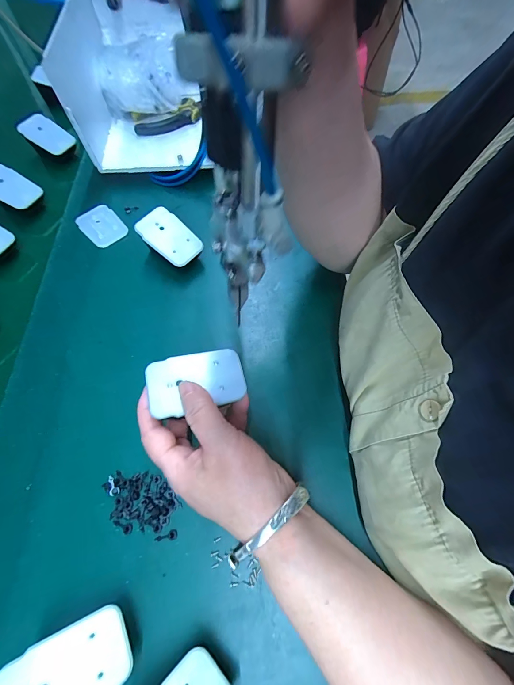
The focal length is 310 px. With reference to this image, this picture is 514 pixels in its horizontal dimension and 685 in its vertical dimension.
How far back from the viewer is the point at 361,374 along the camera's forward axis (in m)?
0.246

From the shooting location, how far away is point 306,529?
186mm

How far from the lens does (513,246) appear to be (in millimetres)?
167

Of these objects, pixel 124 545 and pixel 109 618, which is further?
pixel 124 545

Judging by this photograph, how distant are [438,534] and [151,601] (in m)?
0.208

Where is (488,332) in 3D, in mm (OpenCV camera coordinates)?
(133, -5, 180)

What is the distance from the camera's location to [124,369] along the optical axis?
32.1 centimetres

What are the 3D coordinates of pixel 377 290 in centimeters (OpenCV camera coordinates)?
(9.3, -4.0, 24.2)

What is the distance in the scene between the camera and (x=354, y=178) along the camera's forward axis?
0.221 meters

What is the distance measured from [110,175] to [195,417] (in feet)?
1.273

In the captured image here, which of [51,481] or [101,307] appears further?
[101,307]

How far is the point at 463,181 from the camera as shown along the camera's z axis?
0.610 ft

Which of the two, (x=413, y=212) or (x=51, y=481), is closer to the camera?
(x=413, y=212)

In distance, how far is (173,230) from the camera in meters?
0.352

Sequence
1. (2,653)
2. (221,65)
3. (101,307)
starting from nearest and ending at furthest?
1. (221,65)
2. (2,653)
3. (101,307)

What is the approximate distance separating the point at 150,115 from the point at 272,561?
0.544 m

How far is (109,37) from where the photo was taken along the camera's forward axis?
43.5cm

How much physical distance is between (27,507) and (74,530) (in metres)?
0.046

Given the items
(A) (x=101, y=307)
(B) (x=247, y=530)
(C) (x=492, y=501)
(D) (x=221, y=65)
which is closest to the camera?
(D) (x=221, y=65)

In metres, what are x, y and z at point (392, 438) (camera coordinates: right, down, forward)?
(0.092, 0.065, 0.214)

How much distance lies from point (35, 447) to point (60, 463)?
0.029m

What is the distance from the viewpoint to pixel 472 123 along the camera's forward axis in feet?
0.614

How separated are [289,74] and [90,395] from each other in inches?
11.93
